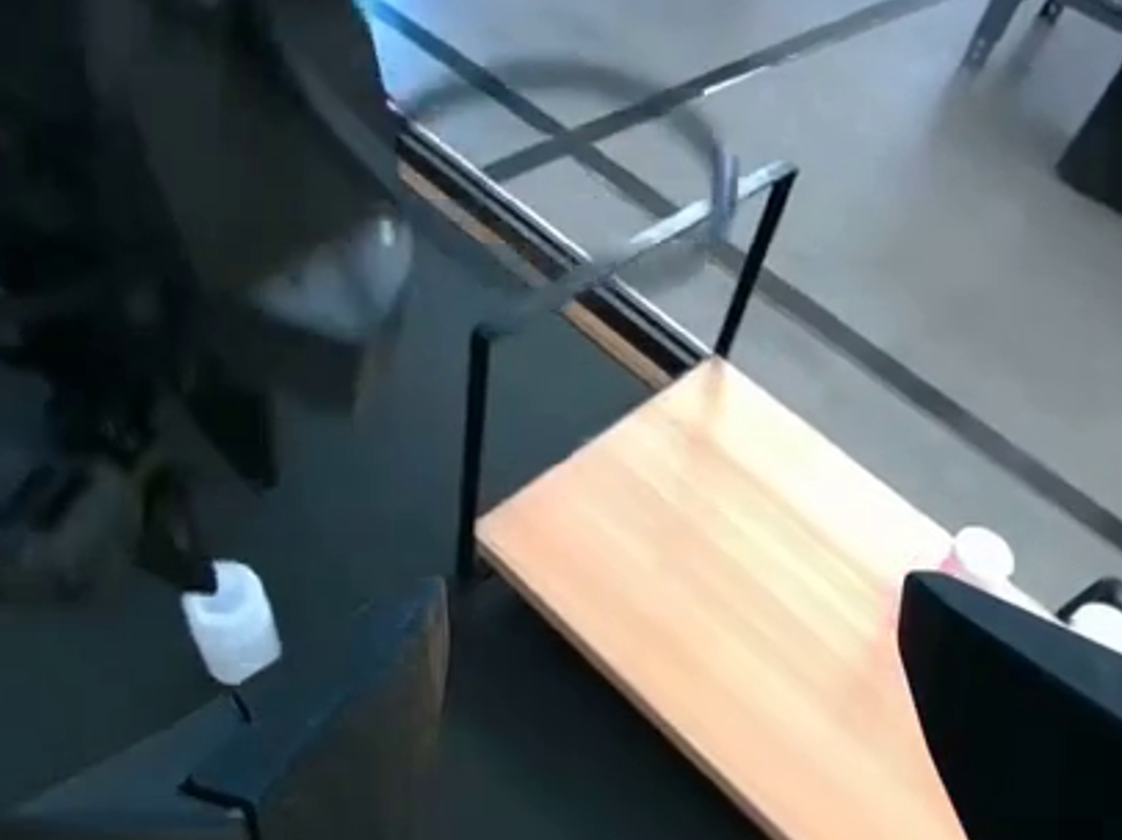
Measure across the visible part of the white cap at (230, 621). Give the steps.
Real size ≈ 3.4 cm
Opposite edges: (193, 638), (269, 604)
Size in the image = √((269 − 193)² + (638 − 604)²) = 83 px
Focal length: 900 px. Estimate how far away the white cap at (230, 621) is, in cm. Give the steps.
Distance from the camera = focal length × real size / size in the image = 900 × 3.4 / 83 = 36.9 cm
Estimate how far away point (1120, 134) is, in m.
2.346
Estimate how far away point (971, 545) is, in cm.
41.1
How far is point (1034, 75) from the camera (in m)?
2.850
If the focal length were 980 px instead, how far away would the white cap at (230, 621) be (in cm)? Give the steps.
Distance from the camera = focal length × real size / size in the image = 980 × 3.4 / 83 = 40.1 cm
